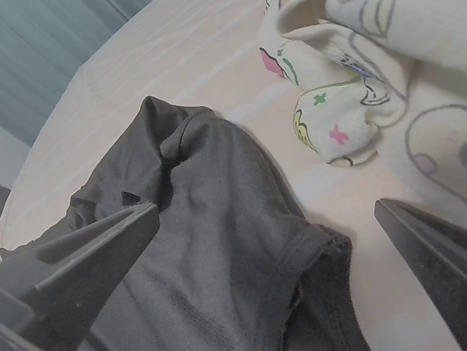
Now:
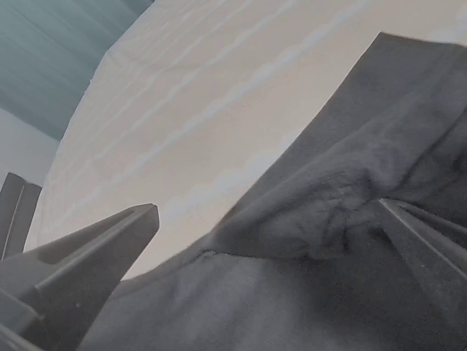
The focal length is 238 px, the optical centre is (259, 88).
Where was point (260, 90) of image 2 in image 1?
hidden
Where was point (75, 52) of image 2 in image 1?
[53, 63]
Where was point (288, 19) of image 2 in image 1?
[172, 78]
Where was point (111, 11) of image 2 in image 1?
[88, 27]
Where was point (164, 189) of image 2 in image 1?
hidden
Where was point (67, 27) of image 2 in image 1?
[46, 39]
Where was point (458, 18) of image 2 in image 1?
[254, 99]
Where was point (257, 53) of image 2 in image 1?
hidden
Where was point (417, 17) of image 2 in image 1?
[232, 93]
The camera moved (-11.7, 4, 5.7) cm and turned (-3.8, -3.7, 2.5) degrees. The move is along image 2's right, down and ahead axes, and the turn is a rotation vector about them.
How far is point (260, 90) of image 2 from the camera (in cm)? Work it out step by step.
In image 1: hidden, so can't triangulate
Depth by eye ≈ 19.3 cm
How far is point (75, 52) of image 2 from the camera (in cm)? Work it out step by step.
In image 1: (53, 63)
Lens distortion: too large to triangulate
Depth by eye ≈ 136.9 cm
